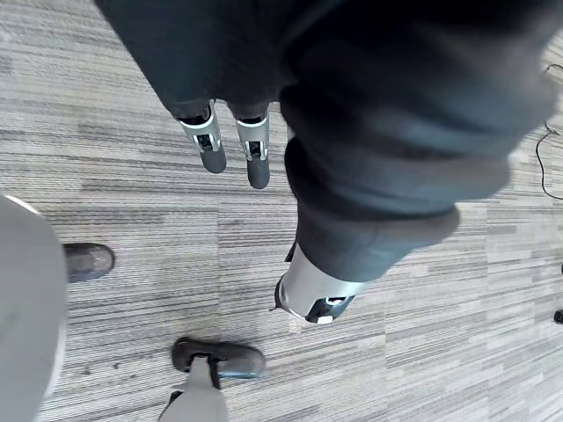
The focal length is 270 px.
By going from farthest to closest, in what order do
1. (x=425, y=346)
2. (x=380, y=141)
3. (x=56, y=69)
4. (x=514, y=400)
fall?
1. (x=514, y=400)
2. (x=425, y=346)
3. (x=56, y=69)
4. (x=380, y=141)

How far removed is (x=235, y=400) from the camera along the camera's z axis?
0.606 m

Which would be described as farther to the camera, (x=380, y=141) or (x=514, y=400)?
(x=514, y=400)

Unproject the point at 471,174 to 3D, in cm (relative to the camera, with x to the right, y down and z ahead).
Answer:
(4.9, -1.2, 7.1)

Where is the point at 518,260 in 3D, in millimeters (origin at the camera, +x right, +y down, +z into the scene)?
(910, 161, 1047)

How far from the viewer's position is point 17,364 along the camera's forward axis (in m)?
0.111

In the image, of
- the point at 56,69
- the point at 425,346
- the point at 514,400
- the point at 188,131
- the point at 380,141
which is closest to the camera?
the point at 380,141

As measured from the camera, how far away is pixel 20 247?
11.8 centimetres

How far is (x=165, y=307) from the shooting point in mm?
550

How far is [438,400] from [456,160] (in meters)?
1.102

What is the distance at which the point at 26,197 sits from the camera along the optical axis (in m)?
0.462

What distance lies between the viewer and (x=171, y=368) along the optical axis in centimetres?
55.5

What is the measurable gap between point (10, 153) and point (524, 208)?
155.1 centimetres

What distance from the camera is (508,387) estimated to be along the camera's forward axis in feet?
3.403

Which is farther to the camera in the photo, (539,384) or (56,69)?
(539,384)

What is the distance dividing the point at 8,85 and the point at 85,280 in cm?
35.9

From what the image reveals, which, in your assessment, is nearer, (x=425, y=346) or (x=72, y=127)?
(x=72, y=127)

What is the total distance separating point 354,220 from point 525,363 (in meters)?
1.513

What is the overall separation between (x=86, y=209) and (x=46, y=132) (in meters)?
0.149

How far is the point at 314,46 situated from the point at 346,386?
0.836 meters

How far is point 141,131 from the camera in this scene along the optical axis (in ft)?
1.720

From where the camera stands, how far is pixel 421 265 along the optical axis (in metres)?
0.829

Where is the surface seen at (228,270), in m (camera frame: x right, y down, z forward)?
(-0.134, 0.113, 0.596)
